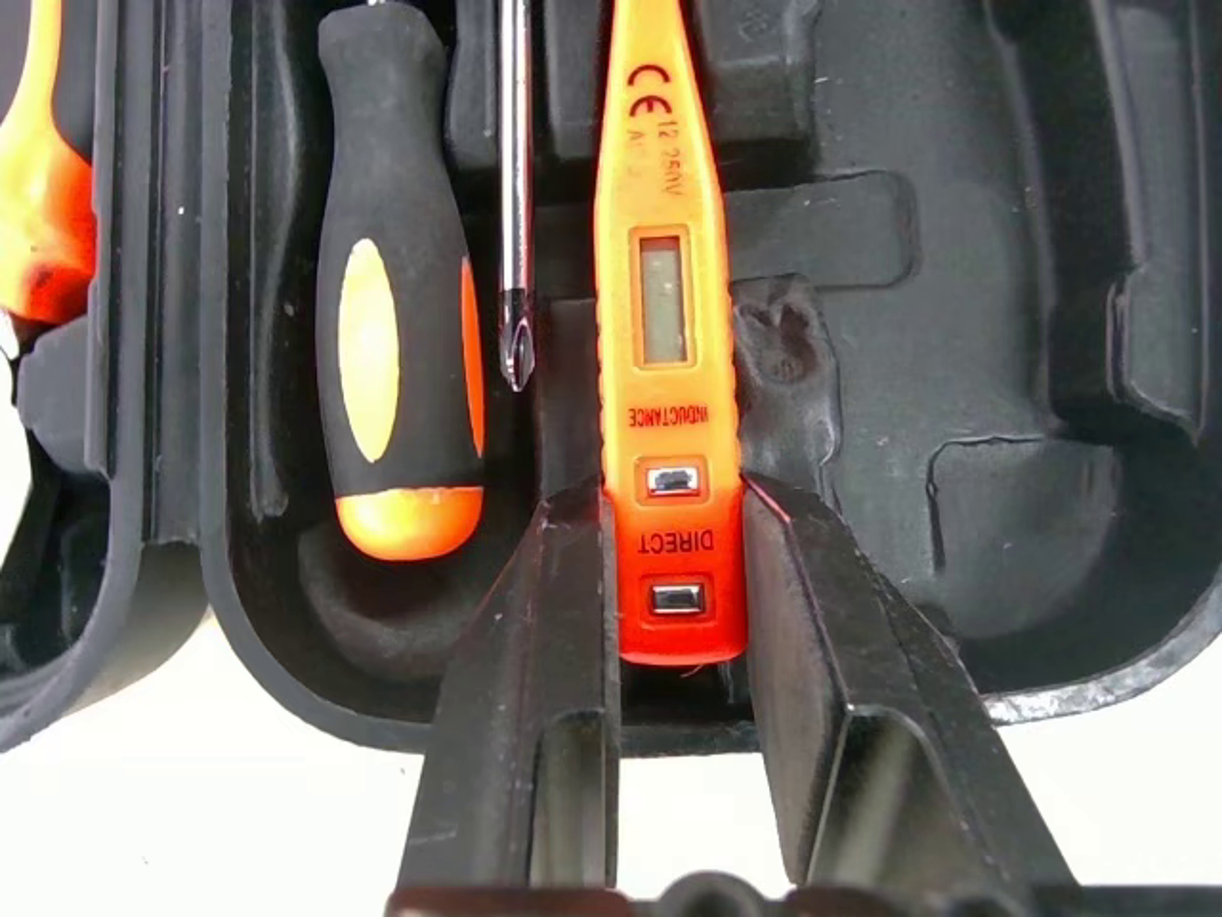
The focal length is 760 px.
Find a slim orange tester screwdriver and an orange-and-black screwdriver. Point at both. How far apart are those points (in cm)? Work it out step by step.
Slim orange tester screwdriver: at (650, 287), depth ≈ 9.9 cm
Orange-and-black screwdriver: at (396, 306), depth ≈ 10.4 cm
Gap in the image plane ≈ 3.5 cm
Depth gap = 10.4 - 9.9 = 0.5 cm
Total distance = √(gap in the image plane² + depth gap²) = √(3.5² + 0.5²) = 3.5 cm
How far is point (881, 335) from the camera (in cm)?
11.8
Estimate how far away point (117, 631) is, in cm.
10.4
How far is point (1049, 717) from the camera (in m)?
0.090
